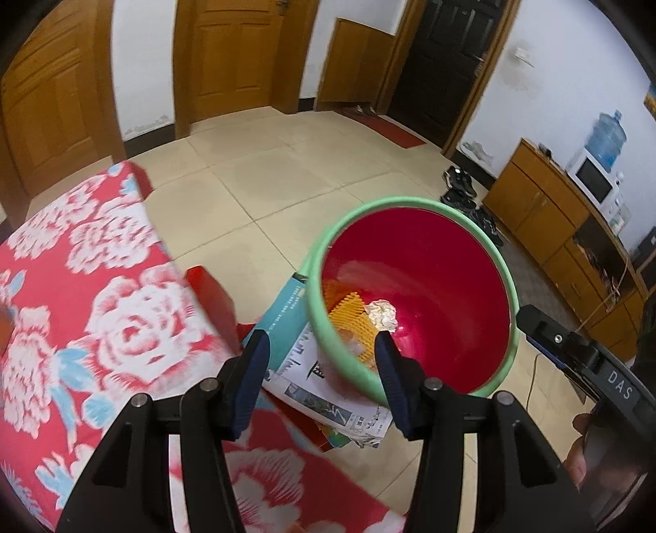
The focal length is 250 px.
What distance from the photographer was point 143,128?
103.3cm

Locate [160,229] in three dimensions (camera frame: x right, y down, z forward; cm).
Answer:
(-66.3, -16.9, 85.1)

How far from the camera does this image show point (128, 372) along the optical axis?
11.4 centimetres

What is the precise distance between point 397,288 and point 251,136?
1428 millimetres

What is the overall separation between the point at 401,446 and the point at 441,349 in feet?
1.410

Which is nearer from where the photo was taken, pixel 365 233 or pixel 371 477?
pixel 365 233

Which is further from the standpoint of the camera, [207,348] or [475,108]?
[475,108]

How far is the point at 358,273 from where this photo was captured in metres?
0.387

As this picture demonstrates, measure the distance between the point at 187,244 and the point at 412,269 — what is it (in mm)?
801

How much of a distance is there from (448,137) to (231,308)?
7.705 ft

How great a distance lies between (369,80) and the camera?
1822 mm

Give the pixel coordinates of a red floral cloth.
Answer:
[94,312]

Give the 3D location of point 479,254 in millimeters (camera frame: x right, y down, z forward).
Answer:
(199, -22, 281)

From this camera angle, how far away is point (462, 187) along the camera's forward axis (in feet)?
4.676

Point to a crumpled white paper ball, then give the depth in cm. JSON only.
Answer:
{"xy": [381, 314], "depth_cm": 43.3}

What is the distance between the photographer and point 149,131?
1076mm

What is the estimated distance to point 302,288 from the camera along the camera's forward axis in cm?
49.3

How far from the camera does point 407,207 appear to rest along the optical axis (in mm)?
293

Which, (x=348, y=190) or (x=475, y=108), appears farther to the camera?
(x=475, y=108)
